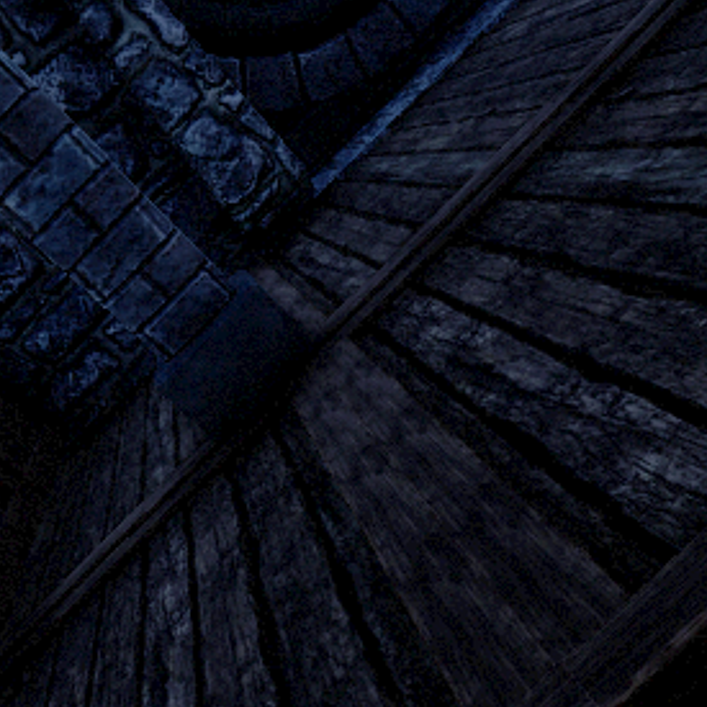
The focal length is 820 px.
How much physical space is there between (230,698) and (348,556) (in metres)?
0.42

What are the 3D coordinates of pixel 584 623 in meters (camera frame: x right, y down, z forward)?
(0.35, 0.40, 1.16)

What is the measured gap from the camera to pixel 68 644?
9.47 ft

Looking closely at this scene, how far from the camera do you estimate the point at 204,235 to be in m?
5.84

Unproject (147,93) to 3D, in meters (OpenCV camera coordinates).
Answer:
(-1.23, -1.52, 5.41)

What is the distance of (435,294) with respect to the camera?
288cm

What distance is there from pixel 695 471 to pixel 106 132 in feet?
16.5

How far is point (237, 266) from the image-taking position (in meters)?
5.92

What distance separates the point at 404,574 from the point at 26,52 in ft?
15.9

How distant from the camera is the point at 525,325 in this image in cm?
217

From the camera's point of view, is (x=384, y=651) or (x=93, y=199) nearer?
(x=384, y=651)

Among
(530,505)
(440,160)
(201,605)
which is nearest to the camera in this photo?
(530,505)

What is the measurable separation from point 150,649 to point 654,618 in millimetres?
1683

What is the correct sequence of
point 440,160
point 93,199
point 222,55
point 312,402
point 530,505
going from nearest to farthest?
point 530,505 → point 312,402 → point 93,199 → point 440,160 → point 222,55

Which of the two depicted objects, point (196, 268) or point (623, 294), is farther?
point (196, 268)

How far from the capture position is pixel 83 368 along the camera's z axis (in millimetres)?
5828

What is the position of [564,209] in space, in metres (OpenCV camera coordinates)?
(0.65, -0.41, 2.58)

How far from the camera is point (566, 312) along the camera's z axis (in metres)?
2.05

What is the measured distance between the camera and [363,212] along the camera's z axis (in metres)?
4.64

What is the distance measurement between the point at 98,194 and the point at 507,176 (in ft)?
4.75

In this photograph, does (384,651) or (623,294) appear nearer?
(384,651)

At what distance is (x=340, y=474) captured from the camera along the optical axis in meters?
2.21

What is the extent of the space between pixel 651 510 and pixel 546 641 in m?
0.29
